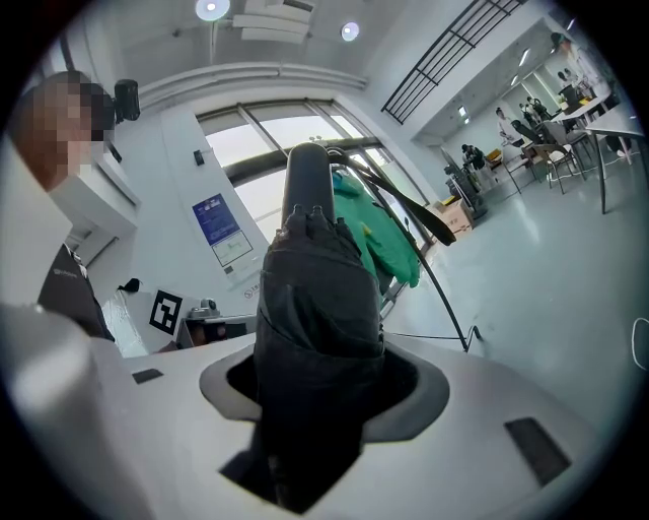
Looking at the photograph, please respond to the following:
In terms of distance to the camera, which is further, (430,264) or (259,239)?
(430,264)

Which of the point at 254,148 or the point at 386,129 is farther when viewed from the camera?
the point at 386,129

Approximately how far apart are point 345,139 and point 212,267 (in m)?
3.25

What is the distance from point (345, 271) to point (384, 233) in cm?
71.7

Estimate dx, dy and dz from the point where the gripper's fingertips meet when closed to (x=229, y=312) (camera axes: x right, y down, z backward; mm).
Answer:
(-753, 388, -959)

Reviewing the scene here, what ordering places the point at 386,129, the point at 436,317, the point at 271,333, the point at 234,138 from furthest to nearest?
the point at 386,129 > the point at 234,138 > the point at 436,317 > the point at 271,333

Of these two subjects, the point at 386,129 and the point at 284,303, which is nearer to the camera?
the point at 284,303

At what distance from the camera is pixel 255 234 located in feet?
4.27

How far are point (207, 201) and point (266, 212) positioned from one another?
70.6cm

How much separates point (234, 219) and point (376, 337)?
150.7cm

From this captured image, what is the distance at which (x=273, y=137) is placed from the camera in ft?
6.94

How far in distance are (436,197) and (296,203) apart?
162.43 inches

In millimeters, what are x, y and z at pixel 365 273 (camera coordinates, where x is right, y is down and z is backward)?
(20, 8, -73)

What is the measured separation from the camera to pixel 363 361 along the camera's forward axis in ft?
0.20

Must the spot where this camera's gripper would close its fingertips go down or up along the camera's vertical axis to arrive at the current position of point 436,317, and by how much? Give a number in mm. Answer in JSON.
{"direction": "down", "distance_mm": 543}

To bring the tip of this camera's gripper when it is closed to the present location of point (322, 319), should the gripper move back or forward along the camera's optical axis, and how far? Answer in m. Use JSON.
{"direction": "back", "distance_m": 0.044}

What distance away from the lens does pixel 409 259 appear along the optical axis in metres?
0.77

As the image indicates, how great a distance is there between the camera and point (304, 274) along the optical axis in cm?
6.6

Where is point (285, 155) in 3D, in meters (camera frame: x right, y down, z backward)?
(-0.583, -1.486, -1.975)

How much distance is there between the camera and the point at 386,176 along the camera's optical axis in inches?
113.91

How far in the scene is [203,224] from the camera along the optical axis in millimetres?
1129

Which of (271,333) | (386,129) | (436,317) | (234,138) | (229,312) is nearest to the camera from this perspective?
(271,333)

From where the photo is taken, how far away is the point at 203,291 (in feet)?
3.33

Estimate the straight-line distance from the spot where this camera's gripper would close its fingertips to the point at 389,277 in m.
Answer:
0.64

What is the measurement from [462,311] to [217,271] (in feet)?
6.95

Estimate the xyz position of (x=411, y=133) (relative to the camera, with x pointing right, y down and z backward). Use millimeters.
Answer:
(2394, -3434, -3231)

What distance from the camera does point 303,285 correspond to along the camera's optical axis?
0.214 feet
